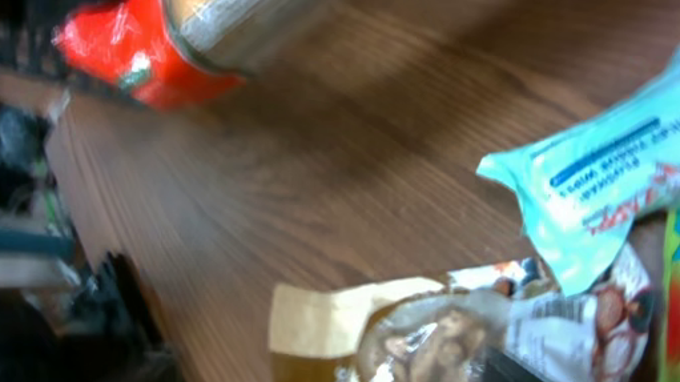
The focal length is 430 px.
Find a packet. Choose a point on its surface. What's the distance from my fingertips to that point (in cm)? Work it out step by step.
Where the fingertips would meet: at (326, 366), depth ≈ 9.5 cm
Packet: at (377, 344), depth ≈ 25.3 cm
Forward = object depth - fingertip depth = 25.3 - 9.5 = 15.8 cm
Right of the fingertips ≈ 2.9 cm
Down from the fingertips ≈ 4.5 cm
Total distance = sqrt(forward^2 + right^2 + down^2) = sqrt(15.8^2 + 2.9^2 + 4.5^2) = 16.7 cm
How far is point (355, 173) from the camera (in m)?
0.334
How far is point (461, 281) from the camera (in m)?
0.261
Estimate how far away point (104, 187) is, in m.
0.598
